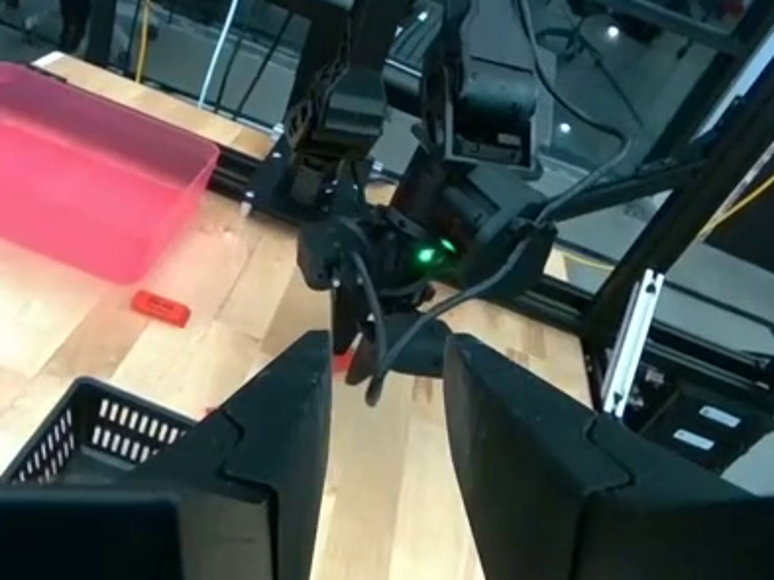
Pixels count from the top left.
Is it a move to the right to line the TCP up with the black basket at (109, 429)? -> No
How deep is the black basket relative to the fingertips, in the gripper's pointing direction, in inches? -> That'd be 10.2 in.
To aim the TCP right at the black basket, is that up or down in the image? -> Down in the wrist-cam view.
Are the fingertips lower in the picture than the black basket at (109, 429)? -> No.
